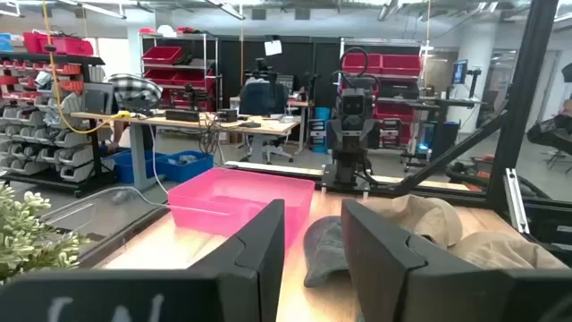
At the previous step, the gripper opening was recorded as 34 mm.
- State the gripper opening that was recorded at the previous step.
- The gripper opening was recorded as 34 mm.
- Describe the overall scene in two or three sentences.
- A gripper looks over a light wooden tabletop that holds a plastic container and some caps, with a black robot arm at the far side. Behind it is a workshop or lab with desks, a chair, and shelves full of bins. A leafy plant is partly visible at the left edge.
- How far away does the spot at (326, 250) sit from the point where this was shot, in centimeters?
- 45 cm
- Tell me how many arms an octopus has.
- Eight arms
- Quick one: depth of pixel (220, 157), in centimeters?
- 355 cm
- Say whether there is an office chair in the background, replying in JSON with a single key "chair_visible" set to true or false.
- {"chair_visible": true}
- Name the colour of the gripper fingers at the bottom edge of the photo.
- The gripper fingers are black.
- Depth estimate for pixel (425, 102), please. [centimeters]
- 378 cm
